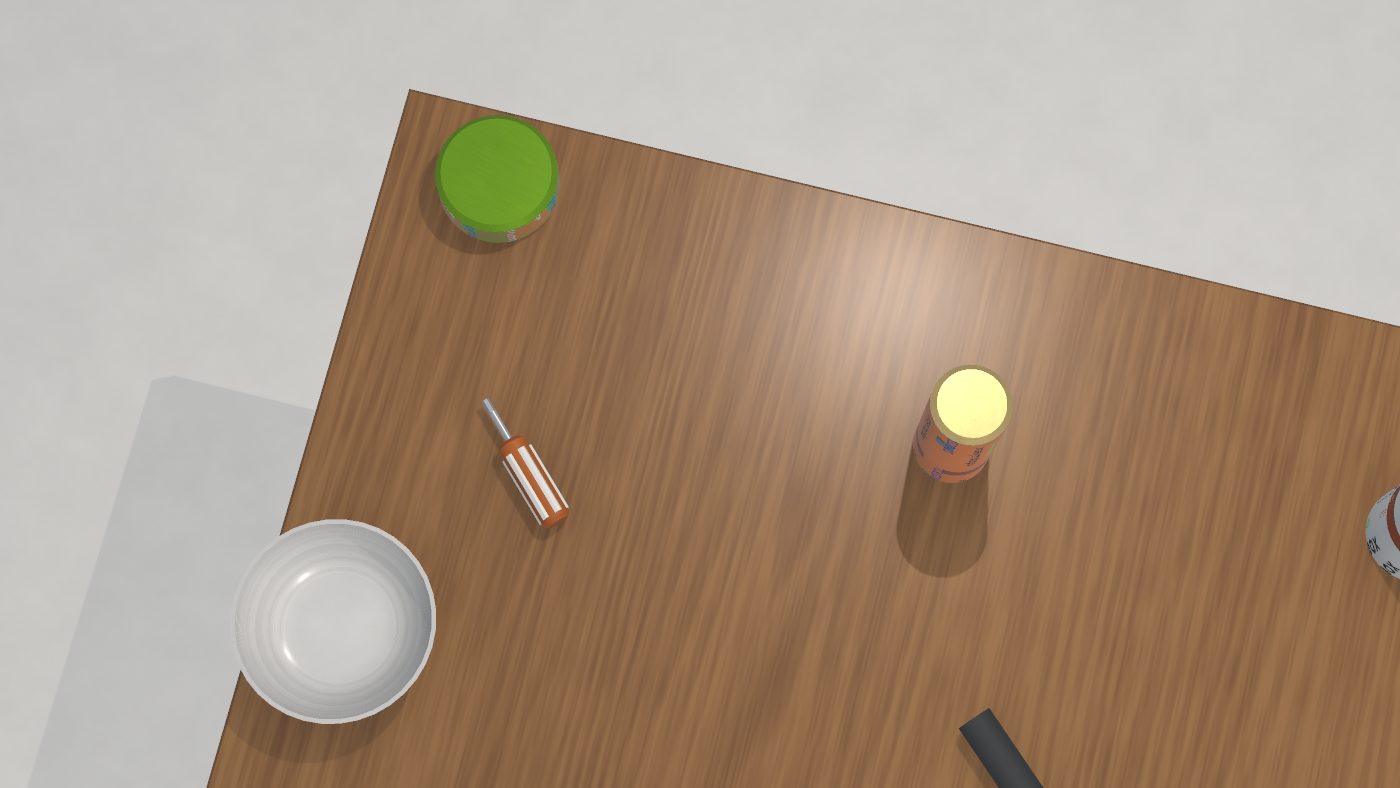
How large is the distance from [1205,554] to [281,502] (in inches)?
38.98

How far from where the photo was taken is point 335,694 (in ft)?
5.609

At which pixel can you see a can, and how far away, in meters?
(497,178), 1.766 meters

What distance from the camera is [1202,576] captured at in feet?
5.714

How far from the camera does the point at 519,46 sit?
8.225 feet

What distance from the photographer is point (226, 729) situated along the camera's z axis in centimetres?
171.4

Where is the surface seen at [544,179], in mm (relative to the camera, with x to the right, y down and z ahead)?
(-108, -148, 1766)

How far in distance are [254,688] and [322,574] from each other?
9.4cm

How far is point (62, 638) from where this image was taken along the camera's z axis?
2373 mm

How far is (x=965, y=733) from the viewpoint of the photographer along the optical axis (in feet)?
5.571

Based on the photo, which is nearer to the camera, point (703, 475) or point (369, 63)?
point (703, 475)

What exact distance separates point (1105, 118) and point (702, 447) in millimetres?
888

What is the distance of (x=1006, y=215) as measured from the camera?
8.107ft

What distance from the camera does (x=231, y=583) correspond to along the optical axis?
2386 mm

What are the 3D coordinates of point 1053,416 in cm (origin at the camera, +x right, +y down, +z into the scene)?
(24.5, 1.6, 176.6)

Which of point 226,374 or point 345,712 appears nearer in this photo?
point 345,712

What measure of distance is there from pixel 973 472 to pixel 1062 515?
0.240ft

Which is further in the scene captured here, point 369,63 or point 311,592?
point 369,63
